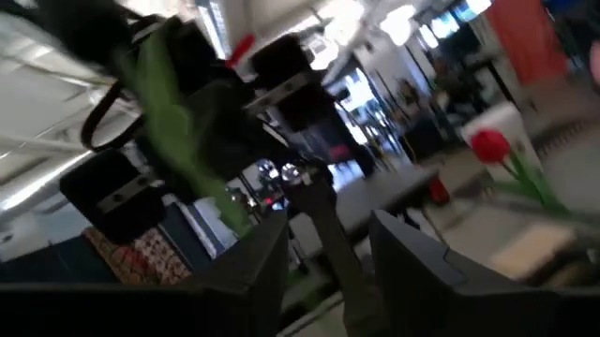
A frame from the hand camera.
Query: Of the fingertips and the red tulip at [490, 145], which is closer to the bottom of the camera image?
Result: the fingertips
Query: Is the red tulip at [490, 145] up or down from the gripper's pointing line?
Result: down
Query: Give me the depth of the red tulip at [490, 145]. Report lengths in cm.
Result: 33 cm
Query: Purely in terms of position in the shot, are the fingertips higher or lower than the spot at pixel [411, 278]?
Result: higher
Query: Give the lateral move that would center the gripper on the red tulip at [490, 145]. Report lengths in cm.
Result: 19 cm to the right
